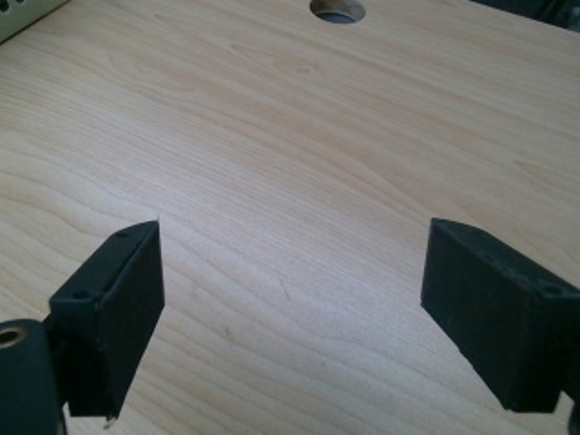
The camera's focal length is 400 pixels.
depth from camera for the spot at pixel (330,60) Answer: Its depth is about 12.1 in.
depth from camera for the spot at pixel (548,80) Answer: Its depth is about 12.7 in.
depth from camera for the spot at pixel (403,196) Answer: Its depth is about 9.5 in.
